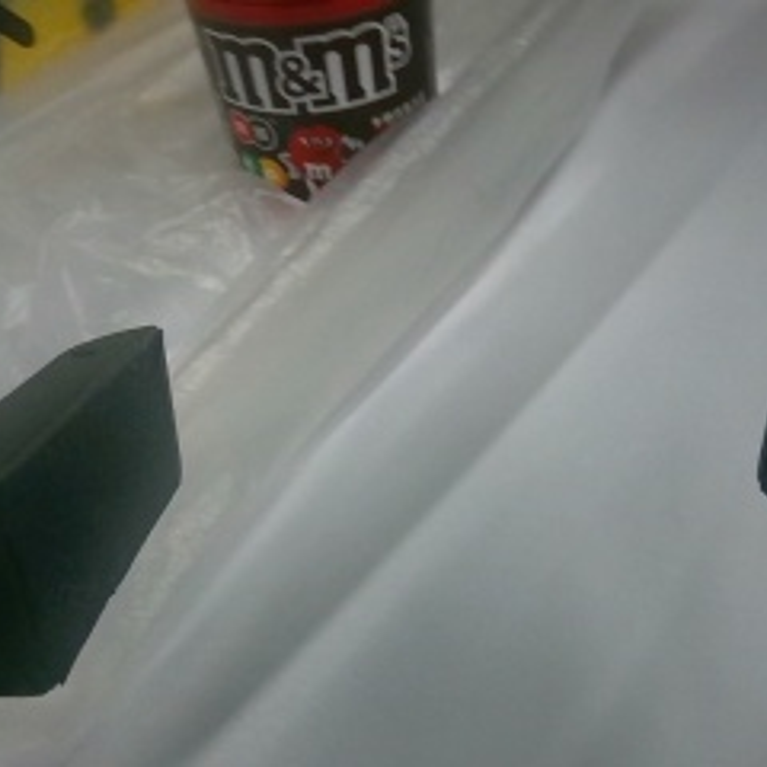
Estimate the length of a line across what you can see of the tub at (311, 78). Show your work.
Actual size ≈ 5.6 cm
Edge pixels: (218, 100), (426, 100)
Size in pixels = 426 − 218 = 208 px
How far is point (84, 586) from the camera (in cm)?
7.3
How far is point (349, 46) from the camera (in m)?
0.167
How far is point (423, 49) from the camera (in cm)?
18.3
